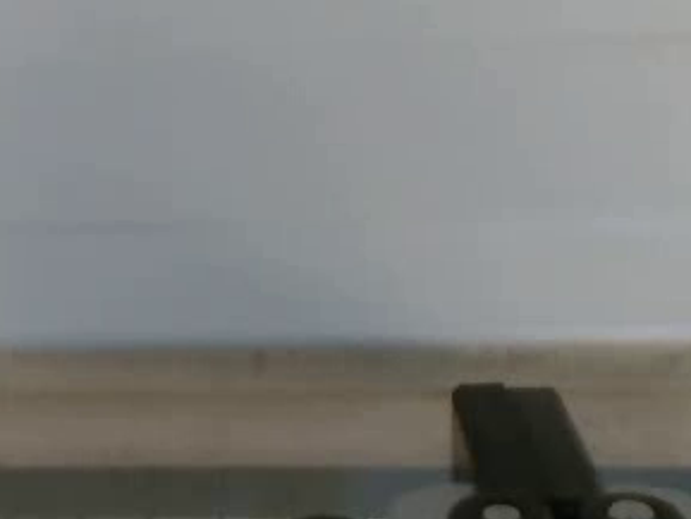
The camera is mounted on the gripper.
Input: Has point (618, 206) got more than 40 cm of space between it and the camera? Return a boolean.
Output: False
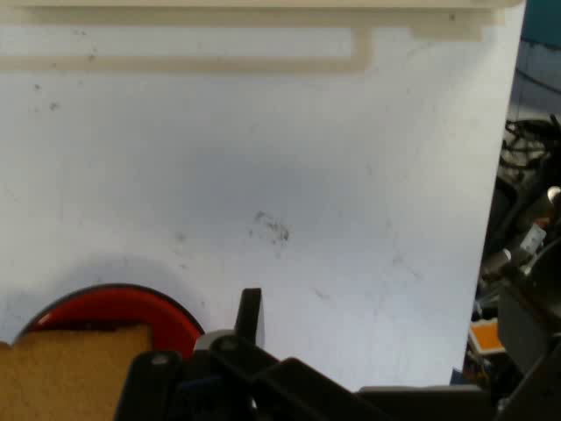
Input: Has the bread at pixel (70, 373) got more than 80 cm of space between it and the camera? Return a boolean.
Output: False
